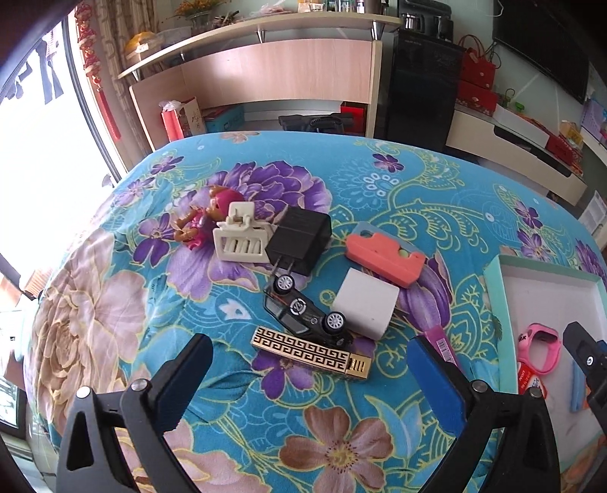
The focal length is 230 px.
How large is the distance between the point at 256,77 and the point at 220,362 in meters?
1.486

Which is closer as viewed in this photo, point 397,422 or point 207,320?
point 397,422

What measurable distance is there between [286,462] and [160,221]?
0.914 ft

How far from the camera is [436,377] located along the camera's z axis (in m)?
0.076

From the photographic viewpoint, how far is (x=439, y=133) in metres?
0.925

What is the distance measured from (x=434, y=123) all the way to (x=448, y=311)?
117.2cm

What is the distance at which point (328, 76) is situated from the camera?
95.4 cm

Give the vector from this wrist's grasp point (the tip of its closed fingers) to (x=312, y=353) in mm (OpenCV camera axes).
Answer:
(3, 20, 12)

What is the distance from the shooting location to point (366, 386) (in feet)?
0.477

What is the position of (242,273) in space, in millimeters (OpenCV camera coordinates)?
(-58, 5, 203)

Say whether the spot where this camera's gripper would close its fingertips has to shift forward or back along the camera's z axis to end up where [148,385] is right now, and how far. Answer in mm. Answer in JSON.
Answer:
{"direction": "back", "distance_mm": 68}

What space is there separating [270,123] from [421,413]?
1695 millimetres

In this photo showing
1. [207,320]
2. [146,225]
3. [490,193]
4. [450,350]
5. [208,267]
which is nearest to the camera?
[450,350]

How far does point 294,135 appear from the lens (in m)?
0.348

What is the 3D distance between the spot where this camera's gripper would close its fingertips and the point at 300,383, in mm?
49

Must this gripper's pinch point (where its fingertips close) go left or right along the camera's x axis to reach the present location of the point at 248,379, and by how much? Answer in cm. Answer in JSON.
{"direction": "left", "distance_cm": 4.2}

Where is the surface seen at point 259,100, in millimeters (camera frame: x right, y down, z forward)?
(-301, -1032, 1149)

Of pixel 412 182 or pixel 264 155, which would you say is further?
pixel 264 155

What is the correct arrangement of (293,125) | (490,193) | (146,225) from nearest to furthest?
(146,225)
(490,193)
(293,125)

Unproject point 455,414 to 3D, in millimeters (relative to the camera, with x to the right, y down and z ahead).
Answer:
(51, 51, 57)

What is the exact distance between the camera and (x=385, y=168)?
0.907ft

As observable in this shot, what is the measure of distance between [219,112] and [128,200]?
4.290 feet

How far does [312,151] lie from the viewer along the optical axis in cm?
30.9

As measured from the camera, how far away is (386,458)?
0.112 meters

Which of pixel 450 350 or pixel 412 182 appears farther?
pixel 412 182

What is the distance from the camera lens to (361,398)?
141 millimetres

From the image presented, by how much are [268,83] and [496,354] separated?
1515 millimetres
